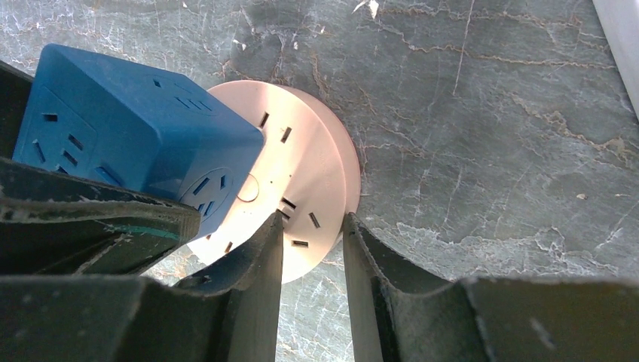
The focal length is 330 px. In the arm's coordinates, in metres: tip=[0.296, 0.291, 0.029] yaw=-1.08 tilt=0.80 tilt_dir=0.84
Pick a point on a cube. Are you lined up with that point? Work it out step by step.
Cube: at (128, 113)
Spot straight below the gripper: (314, 218)
Error right in the picture ~ -0.036 m
Error up in the picture ~ 0.044 m
Picture right, in the arm's axes = (cos(yaw), sin(yaw)) = (cos(-1.08), sin(-1.08)) = (0.471, -0.882)
Picture up, in the arm's axes = (-sin(yaw), cos(yaw)) = (0.882, 0.471)
Move = error right * picture right + error up * picture up = -0.036 * (0.471, -0.882) + 0.044 * (0.882, 0.471) = (0.022, 0.052) m
Target = tip + move = (0.296, 0.291) + (0.022, 0.052) = (0.318, 0.343) m
Length of the move = sqrt(0.022**2 + 0.052**2) = 0.056 m
Lined up (within 0.02 m)? 0.056 >= 0.02, so no
